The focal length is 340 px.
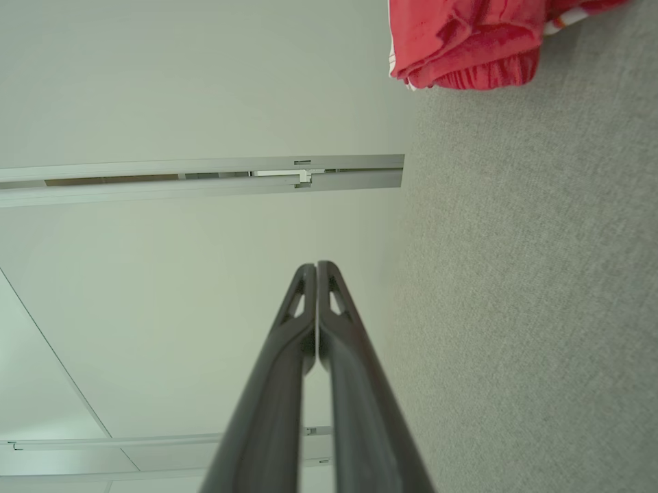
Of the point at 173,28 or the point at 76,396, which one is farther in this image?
the point at 76,396

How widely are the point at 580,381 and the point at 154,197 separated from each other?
75.2 centimetres

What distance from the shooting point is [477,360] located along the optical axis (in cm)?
25.3

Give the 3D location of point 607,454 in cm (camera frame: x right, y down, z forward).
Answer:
(12.5, 9.4, 15.5)

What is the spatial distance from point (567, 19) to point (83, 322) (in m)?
1.095

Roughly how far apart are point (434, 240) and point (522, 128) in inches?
5.41

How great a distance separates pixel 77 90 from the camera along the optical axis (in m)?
0.584

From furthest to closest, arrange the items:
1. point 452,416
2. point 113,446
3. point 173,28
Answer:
point 113,446, point 173,28, point 452,416

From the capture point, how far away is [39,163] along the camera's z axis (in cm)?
64.5

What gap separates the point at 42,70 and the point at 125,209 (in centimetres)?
29.1

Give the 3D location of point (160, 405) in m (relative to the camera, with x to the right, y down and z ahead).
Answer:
(-0.568, 0.537, 1.101)

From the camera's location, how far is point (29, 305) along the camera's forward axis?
0.810 m

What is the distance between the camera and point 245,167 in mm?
717

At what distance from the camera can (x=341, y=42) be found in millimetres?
608

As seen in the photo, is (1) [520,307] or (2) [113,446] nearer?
(1) [520,307]

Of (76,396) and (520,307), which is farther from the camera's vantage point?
(76,396)

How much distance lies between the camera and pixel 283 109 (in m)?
0.662

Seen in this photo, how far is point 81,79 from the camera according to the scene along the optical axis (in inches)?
22.68

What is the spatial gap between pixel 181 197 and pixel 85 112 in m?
0.237

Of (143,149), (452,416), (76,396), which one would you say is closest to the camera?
(452,416)

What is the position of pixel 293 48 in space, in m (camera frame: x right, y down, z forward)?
(-0.063, -0.358, 0.604)

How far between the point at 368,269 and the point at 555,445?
724mm

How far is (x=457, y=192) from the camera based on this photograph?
10.64 inches
